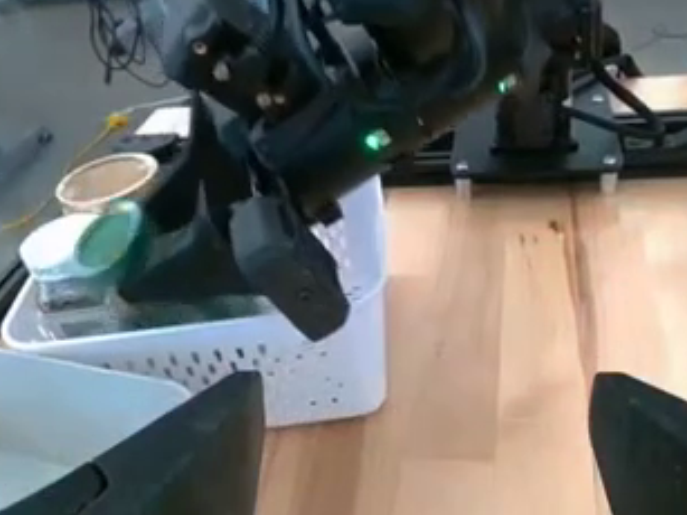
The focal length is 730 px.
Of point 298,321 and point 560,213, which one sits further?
point 560,213

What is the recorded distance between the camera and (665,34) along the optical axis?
2.932 m

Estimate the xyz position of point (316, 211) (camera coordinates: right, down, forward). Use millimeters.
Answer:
(-11, -19, 312)

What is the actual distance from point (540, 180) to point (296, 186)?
298mm

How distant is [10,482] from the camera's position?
0.389 metres

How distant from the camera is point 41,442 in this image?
0.389 meters

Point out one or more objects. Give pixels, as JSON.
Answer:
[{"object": "white perforated basket", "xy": [294, 357]}]

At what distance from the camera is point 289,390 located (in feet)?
1.201

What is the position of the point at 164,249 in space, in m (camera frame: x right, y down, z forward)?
(-0.085, -0.003, 0.347)

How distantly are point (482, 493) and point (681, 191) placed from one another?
0.297 metres

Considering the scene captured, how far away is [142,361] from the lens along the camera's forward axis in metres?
0.345

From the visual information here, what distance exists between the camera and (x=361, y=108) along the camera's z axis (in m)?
0.288

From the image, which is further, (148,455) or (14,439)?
(14,439)

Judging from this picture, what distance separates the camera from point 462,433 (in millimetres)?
370

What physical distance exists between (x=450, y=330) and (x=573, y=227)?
5.21 inches

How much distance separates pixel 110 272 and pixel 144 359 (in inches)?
1.81

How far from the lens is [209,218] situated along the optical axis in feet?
1.095

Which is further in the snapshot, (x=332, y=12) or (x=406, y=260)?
(x=406, y=260)
